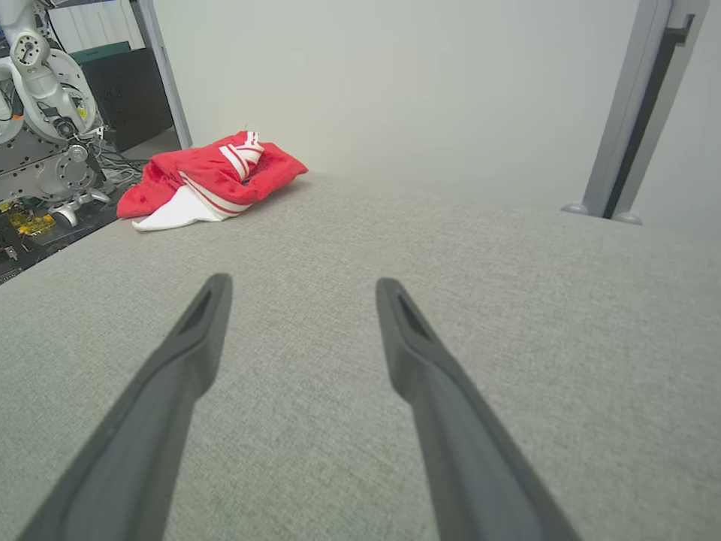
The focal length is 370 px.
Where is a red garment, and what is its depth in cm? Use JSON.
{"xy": [236, 160], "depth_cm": 41.3}
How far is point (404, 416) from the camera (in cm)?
18.3
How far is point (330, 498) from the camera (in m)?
0.160
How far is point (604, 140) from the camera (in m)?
0.504
